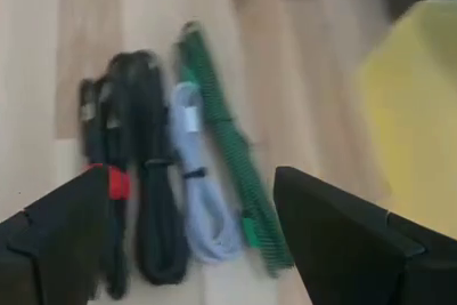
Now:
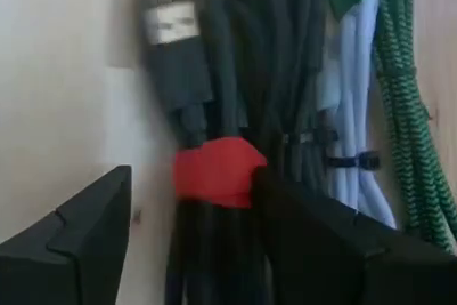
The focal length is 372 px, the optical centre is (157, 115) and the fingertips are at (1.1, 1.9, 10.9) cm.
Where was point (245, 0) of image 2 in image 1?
[118, 96]
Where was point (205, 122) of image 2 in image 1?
[98, 156]
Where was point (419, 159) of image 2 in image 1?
[236, 168]
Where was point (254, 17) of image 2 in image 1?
[121, 103]
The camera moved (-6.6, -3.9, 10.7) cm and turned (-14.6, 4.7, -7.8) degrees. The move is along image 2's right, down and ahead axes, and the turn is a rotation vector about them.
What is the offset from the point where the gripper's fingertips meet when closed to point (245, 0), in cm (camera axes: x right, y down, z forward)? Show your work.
Same point in image 1: (118, 96)
Lens distortion: small
Corrected for the turn = (118, 96) rotated by (14.6, -4.7, 7.8) degrees = (94, -11)
Disparity in x = 94 - 245 = -151 px
Pixels from centre = 94 - 157 = -63 px
Depth = (focal length * move right - pixels from centre * move ahead) / disparity = (372 * (-6.6) - (-63) * 10.7) / (-151) = (-2455.2 - (-674.1)) / (-151) = -1781.1 / (-151) = 11.8 cm
Right of the camera = (x - centre x) * depth / focal length = (245 - 157) * 11.8 / 372 = 2.8 cm
Down from the camera = (y - centre y) * depth / focal length = (0 - 115) * 11.8 / 372 = -3.6 cm
From the fingertips = (right, down, depth) - fingertips = (2.8, -3.6, 11.8) - (1.1, 1.9, 10.9) = (1.7, -5.5, 0.9) cm
Is that point where the fingertips would close? no
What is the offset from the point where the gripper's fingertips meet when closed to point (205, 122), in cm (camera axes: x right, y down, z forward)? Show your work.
Same point in image 1: (98, 156)
Lens distortion: small
Corrected for the turn = (98, 156) rotated by (14.6, -4.7, 7.8) degrees = (67, 50)
Disparity in x = 67 - 205 = -138 px
Pixels from centre = 67 - 157 = -90 px
Depth = (focal length * move right - pixels from centre * move ahead) / disparity = (372 * (-6.6) - (-90) * 10.7) / (-138) = (-2455.2 - (-963)) / (-138) = -1492.2 / (-138) = 10.8 cm
Right of the camera = (x - centre x) * depth / focal length = (205 - 157) * 10.8 / 372 = 1.4 cm
Down from the camera = (y - centre y) * depth / focal length = (122 - 115) * 10.8 / 372 = 0.2 cm
From the fingertips = (right, down, depth) - fingertips = (1.4, 0.2, 10.8) - (1.1, 1.9, 10.9) = (0.3, -1.7, -0.1) cm
Is that point where the fingertips would close? maybe
